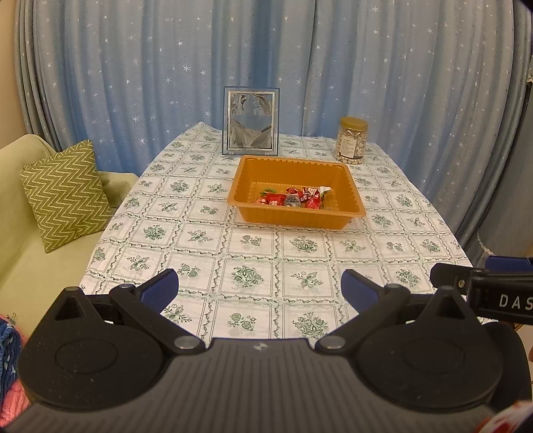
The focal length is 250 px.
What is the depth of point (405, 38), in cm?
74.0
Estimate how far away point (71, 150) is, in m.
0.86
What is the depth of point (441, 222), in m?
0.54
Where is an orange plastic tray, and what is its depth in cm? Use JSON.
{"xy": [258, 173], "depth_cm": 64.0}
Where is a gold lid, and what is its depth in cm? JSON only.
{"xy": [354, 124], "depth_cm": 71.7}
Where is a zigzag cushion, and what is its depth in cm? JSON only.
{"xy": [67, 199], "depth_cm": 81.0}
